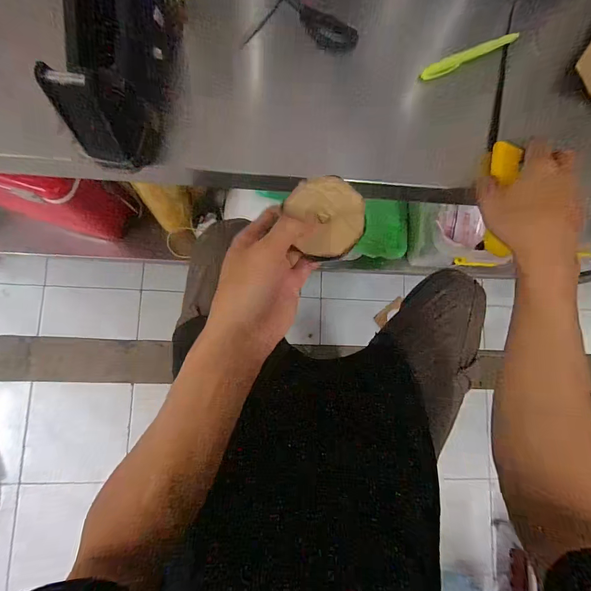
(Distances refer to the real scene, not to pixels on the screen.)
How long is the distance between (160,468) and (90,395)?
3.765ft

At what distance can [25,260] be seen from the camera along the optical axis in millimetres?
1145

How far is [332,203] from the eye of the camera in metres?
0.30

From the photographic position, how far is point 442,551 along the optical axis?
3.759ft

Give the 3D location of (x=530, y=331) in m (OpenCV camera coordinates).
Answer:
(0.212, 0.032, 0.315)

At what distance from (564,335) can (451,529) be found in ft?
3.80

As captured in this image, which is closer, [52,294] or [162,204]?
[162,204]

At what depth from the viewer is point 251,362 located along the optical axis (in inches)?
11.01

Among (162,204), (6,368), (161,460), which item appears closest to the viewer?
(161,460)

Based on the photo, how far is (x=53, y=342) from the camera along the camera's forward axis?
113.5cm

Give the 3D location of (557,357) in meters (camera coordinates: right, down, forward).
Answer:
(0.226, 0.054, 0.301)

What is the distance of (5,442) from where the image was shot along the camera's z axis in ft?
3.49

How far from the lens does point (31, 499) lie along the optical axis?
1078mm

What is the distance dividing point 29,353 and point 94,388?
0.24m

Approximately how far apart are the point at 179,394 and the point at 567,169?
1.324ft

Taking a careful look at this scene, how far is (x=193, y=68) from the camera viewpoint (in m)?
0.72

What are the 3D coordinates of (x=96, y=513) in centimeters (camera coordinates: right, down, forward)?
(-17.1, 18.7, 30.0)

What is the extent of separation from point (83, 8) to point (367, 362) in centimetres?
53.1

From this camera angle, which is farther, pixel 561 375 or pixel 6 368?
pixel 6 368

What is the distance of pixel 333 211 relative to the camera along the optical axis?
0.30m

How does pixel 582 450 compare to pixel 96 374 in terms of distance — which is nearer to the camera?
pixel 582 450

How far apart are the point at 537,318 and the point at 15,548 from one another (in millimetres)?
1477

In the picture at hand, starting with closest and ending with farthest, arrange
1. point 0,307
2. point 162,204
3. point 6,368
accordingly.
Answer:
1. point 162,204
2. point 6,368
3. point 0,307
